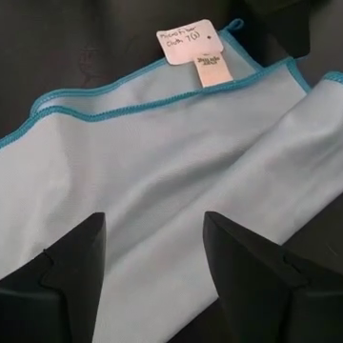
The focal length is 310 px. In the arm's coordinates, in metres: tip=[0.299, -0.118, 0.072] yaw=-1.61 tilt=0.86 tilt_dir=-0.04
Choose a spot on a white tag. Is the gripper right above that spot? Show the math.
White tag: at (186, 45)
Going straight down, the gripper lands at: (145, 275)
Gap right in the picture ~ 0.038 m
Gap up in the picture ~ 0.184 m
Picture right, in the arm's axes = (cos(yaw), sin(yaw)) = (cos(-1.61), sin(-1.61)) = (-0.039, -0.999)
Picture up, in the arm's axes = (-sin(yaw), cos(yaw)) = (0.999, -0.039)
Move = gap right * picture right + gap up * picture up = 0.038 * (-0.039, -0.999) + 0.184 * (0.999, -0.039) = (0.182, -0.045) m
Target = tip + move = (0.299, -0.118) + (0.182, -0.045) = (0.481, -0.163) m
Distance to move = sqrt(0.182**2 + (-0.045)**2) = 0.187 m
Lined up (within 0.02 m)? 0.187 >= 0.02, so no
